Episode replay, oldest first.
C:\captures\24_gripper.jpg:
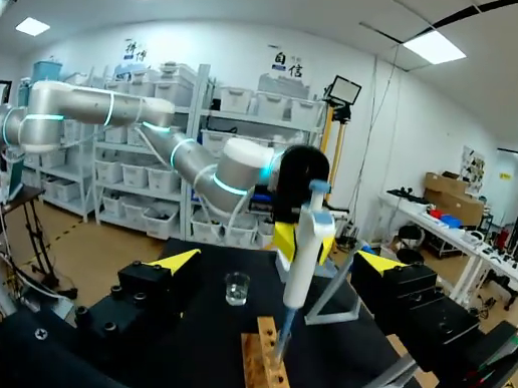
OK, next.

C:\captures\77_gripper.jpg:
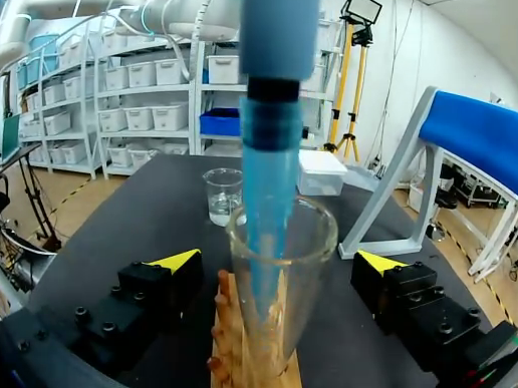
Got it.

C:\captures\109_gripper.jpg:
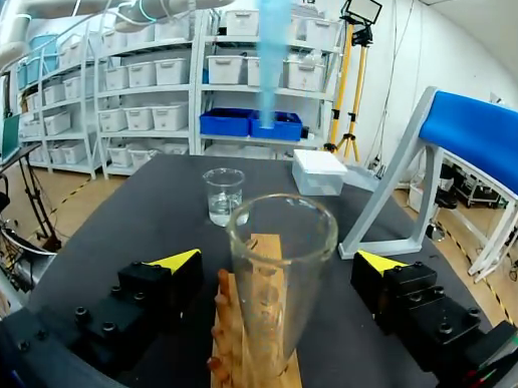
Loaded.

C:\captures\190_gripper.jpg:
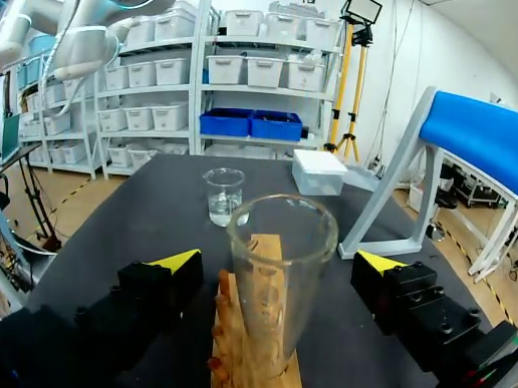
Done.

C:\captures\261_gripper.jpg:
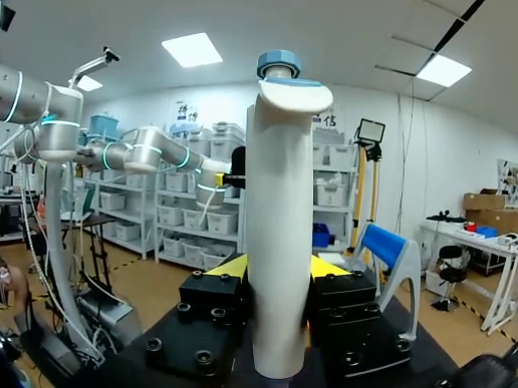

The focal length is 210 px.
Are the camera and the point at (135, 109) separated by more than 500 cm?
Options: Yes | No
No
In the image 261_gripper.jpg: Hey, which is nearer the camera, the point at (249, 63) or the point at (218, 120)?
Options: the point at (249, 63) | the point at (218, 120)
the point at (249, 63)
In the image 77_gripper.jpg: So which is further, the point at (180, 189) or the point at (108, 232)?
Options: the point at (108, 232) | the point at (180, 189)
the point at (180, 189)
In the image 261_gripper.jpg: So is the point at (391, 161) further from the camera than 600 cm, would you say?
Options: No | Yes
No
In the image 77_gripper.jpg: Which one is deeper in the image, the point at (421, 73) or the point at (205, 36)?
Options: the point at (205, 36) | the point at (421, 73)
the point at (421, 73)
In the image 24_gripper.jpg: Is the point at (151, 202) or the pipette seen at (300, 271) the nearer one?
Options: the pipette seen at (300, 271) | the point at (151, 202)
the pipette seen at (300, 271)
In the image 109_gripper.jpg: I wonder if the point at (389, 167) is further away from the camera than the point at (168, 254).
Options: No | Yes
No
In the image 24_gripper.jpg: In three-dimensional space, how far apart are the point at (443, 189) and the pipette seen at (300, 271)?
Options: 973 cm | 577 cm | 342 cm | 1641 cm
342 cm
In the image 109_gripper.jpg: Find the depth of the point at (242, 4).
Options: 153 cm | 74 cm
153 cm
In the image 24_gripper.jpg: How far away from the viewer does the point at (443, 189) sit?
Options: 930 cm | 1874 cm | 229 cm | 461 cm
229 cm
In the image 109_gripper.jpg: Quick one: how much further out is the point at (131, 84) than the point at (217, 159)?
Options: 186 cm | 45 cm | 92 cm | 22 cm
92 cm
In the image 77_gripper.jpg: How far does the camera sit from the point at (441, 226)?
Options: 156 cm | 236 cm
156 cm
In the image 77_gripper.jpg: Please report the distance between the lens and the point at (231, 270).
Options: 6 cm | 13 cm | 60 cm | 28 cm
28 cm
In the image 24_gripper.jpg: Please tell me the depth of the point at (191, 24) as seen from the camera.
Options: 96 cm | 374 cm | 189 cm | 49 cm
189 cm
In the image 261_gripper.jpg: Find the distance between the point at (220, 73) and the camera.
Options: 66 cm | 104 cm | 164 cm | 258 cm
258 cm
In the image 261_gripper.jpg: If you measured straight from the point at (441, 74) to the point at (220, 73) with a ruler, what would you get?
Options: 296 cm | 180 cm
296 cm
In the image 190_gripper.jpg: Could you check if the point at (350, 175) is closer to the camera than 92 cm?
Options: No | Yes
Yes
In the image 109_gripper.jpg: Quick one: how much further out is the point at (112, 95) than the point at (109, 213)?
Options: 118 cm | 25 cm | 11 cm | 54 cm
118 cm
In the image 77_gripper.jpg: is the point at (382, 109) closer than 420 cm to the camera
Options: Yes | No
Yes
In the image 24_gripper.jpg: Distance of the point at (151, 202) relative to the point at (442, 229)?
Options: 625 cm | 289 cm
289 cm
